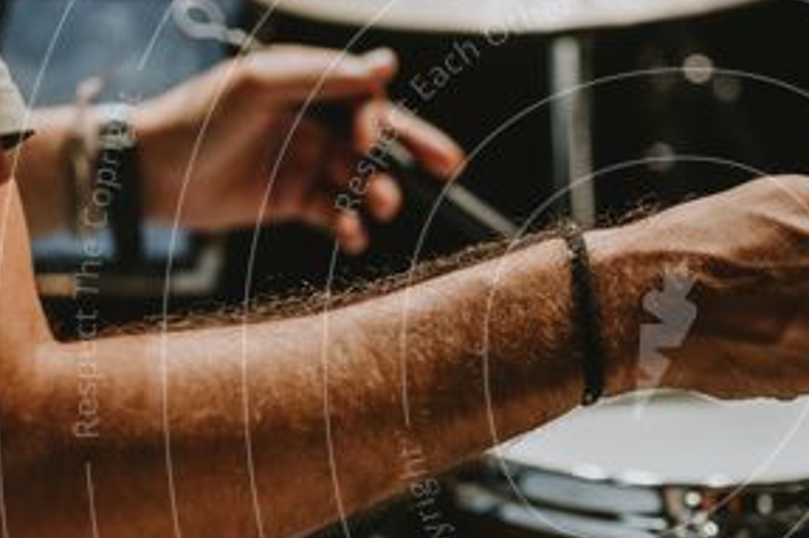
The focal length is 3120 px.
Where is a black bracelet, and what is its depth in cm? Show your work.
Location: (587, 316)
Endpoints: (573, 223), (598, 401)
Size in the image = √((598 − 573)² + (401 − 223)²) = 180 px
True size ≈ 7.2 cm
Depth = focal length × true size / size in the image = 3120 × 7.2 / 180 = 124.8 cm
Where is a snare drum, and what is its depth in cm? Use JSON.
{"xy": [787, 536], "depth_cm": 152.3}
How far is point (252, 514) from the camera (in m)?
1.23
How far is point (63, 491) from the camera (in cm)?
119.2
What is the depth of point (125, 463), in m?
1.20
